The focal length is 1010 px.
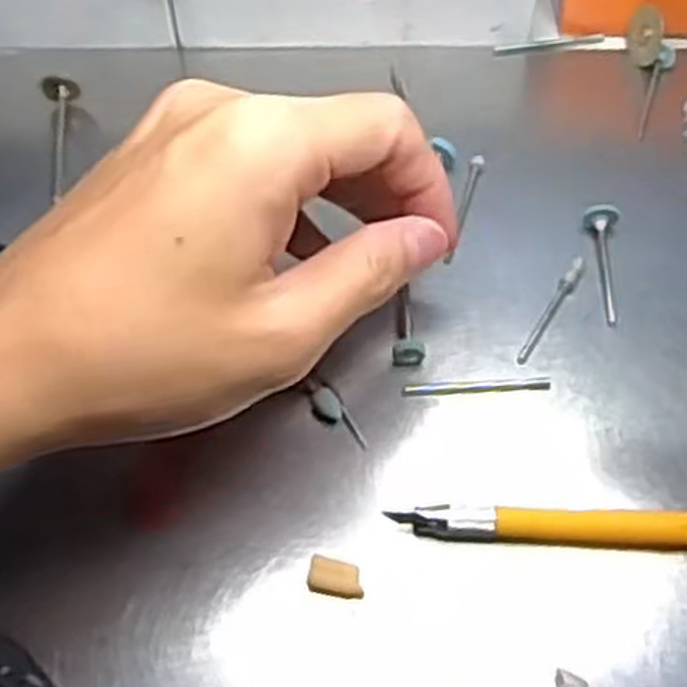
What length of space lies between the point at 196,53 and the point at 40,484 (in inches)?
7.18

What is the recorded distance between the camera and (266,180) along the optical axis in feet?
0.710

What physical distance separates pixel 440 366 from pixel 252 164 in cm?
10.9

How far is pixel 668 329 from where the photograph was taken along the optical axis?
307 millimetres

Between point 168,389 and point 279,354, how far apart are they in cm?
2.9

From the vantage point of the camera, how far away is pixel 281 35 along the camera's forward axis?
1.230 feet

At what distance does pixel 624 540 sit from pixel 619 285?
0.089m

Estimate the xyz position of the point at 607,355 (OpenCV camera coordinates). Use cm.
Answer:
(8.1, 0.4, 30.3)

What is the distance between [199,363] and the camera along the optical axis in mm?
213

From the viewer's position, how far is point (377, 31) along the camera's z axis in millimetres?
374

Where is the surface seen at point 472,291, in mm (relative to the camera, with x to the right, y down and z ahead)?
(41, -16, 318)

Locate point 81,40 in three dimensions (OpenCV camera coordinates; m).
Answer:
(-0.093, -0.109, 0.379)

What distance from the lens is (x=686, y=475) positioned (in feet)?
0.930

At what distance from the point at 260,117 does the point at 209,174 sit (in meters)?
0.016

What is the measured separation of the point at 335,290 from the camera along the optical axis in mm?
236

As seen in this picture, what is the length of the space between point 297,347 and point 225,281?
0.98 inches

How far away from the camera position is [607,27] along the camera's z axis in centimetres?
38.4

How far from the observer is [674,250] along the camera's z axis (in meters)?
0.322
